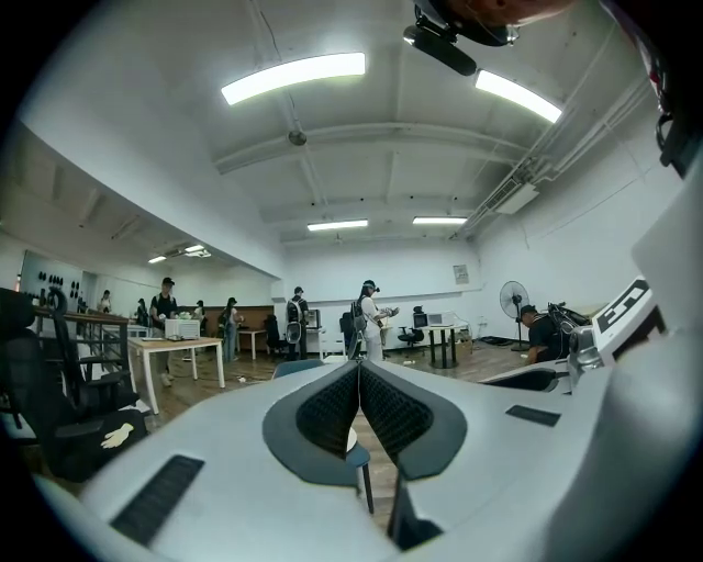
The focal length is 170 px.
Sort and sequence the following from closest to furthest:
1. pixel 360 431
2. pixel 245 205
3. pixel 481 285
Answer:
pixel 360 431 → pixel 245 205 → pixel 481 285

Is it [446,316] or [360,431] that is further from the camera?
[446,316]

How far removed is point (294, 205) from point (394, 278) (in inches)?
114.37

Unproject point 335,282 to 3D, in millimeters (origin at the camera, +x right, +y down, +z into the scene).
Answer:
(-496, 43, 4232)

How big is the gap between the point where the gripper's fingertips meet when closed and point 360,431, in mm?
1618

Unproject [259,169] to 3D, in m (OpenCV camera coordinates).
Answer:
(-1.522, -1.789, 2.154)

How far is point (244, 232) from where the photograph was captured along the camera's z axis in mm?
2652

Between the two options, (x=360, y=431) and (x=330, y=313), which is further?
(x=330, y=313)

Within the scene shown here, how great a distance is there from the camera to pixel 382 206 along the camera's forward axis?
3197mm

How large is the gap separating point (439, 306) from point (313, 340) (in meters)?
3.382

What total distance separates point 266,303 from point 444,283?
15.872 ft

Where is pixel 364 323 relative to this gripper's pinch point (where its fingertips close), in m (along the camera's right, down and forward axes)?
(0.112, 0.499, 2.013)

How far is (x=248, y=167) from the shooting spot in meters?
2.055

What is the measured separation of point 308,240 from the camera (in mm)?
4135

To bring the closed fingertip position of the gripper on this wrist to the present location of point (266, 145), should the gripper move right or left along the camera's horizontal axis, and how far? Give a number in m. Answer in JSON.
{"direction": "left", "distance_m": 1.184}

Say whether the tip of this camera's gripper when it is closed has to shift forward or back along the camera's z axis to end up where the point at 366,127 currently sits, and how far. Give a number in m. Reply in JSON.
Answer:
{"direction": "forward", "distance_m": 1.547}

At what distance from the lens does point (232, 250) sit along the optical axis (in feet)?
7.713

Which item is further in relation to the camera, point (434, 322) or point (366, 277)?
point (366, 277)

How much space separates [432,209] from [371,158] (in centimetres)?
168.7

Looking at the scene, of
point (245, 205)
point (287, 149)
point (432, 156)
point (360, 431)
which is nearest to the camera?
point (360, 431)

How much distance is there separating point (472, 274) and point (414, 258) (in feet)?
5.909

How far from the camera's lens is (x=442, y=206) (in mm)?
3151

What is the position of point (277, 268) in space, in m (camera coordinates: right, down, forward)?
(-1.923, -0.314, 3.896)

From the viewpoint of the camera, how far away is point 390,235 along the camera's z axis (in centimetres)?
403.1

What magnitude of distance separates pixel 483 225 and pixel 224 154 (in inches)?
227.29

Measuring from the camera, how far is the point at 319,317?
3682 millimetres

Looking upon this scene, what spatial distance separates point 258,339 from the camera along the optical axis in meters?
4.112
